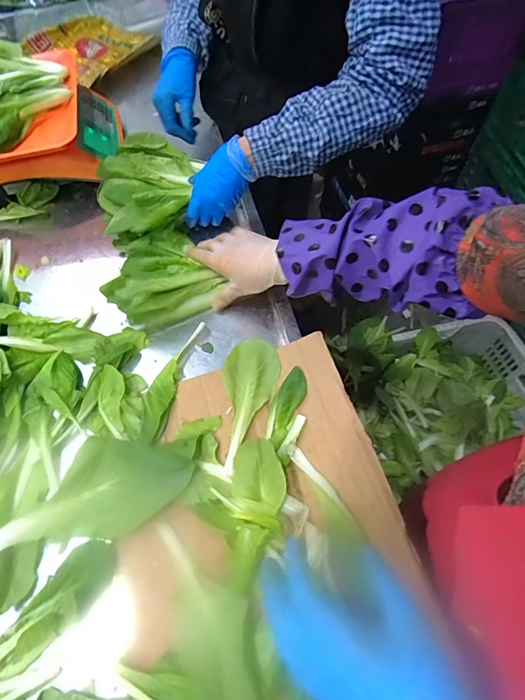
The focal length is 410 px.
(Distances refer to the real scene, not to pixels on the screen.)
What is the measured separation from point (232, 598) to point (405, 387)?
2.349 ft

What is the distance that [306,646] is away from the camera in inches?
11.92

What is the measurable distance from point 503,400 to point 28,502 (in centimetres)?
106.1

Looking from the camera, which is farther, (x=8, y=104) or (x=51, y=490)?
(x=8, y=104)

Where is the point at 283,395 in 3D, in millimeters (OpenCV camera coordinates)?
(22, 50, 478)

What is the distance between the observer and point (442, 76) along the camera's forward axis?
0.982m

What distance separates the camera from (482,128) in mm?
1040

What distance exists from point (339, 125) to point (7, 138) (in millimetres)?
461

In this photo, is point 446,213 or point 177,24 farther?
point 177,24

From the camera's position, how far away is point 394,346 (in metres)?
1.059

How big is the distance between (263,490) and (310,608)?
0.457 feet

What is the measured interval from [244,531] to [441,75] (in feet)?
3.679

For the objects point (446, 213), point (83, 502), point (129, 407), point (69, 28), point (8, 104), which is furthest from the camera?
point (69, 28)

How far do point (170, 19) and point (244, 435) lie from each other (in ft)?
2.067

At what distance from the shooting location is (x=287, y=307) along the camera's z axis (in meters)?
0.535

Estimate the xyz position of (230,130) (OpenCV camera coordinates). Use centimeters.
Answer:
(-5.8, -38.8, 68.0)

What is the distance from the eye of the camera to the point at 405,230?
39.0 cm

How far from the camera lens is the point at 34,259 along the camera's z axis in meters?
0.595

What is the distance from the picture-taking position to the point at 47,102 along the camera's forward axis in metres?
0.566

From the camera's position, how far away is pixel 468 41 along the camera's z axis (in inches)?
35.34

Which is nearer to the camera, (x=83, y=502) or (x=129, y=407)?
(x=83, y=502)

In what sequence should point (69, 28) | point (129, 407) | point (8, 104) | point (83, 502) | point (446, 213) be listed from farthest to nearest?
point (69, 28), point (8, 104), point (129, 407), point (83, 502), point (446, 213)

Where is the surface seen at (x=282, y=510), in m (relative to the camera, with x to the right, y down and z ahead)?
(0.018, 0.157, 0.426)
